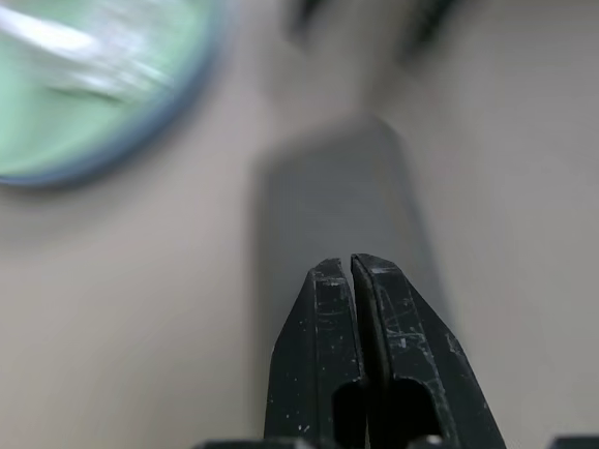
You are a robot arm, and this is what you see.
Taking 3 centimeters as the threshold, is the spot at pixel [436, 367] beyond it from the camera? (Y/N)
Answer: Y
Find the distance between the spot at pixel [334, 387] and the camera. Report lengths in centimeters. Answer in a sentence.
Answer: Seen from the camera, the spot at pixel [334, 387] lies at a depth of 5.9 centimeters.
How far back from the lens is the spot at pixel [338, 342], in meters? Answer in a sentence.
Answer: The spot at pixel [338, 342] sits 0.066 meters from the camera.
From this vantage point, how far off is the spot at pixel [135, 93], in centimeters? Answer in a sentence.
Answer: The range from the camera to the spot at pixel [135, 93] is 21.6 centimeters.
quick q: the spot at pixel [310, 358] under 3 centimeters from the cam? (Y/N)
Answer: N
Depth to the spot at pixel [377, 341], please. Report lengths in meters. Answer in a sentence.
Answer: The spot at pixel [377, 341] sits 0.067 meters from the camera.
